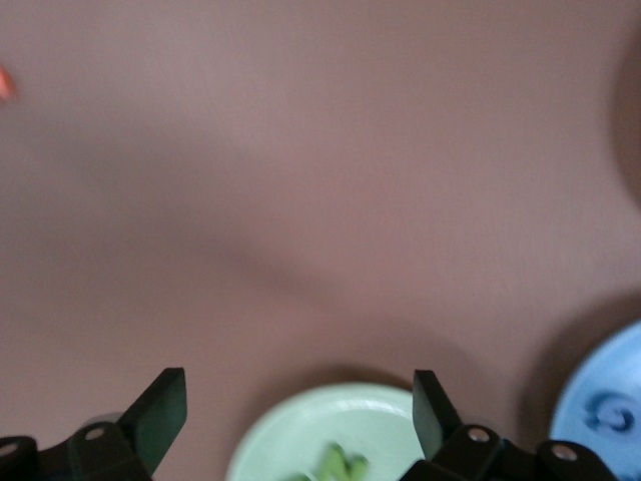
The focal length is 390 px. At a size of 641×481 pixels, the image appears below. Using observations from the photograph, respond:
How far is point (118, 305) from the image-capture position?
0.992 ft

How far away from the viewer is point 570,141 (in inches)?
9.93

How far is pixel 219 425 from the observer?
0.995 ft

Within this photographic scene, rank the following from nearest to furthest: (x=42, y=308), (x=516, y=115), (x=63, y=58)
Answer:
(x=516, y=115)
(x=63, y=58)
(x=42, y=308)

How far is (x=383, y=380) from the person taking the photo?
0.933 feet

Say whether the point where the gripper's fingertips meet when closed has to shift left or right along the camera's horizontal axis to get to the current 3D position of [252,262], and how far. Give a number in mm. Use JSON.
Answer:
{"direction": "left", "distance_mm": 42}

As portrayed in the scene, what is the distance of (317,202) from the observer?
276 millimetres

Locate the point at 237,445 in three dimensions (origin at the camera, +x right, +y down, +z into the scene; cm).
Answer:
(-6.7, 15.8, 30.3)

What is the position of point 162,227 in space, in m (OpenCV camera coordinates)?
(-0.121, -0.013, 0.291)

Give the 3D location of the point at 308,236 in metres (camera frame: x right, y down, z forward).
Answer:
(-0.011, -0.006, 0.279)

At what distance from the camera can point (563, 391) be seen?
27.0 centimetres

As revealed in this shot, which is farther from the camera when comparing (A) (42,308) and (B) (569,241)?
(A) (42,308)

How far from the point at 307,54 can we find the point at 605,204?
22.3 cm

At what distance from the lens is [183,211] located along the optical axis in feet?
0.945

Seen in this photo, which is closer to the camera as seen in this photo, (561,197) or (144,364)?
(561,197)

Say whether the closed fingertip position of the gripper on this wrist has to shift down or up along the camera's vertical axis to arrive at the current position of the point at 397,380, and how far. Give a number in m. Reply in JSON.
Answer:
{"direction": "down", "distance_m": 0.037}

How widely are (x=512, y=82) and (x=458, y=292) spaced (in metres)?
0.144

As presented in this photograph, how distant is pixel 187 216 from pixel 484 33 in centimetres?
24.0

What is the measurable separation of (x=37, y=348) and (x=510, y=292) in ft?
1.214

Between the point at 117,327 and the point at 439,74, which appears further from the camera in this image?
the point at 117,327

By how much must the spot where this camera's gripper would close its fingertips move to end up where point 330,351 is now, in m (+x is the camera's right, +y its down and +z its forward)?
(0.015, 0.016, 0.122)

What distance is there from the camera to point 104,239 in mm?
298

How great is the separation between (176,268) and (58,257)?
99mm

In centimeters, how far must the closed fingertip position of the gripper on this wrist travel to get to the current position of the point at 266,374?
13.9

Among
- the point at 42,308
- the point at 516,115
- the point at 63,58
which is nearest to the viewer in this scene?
the point at 516,115

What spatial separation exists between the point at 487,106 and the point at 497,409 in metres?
0.211

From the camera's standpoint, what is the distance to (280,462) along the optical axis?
294 mm
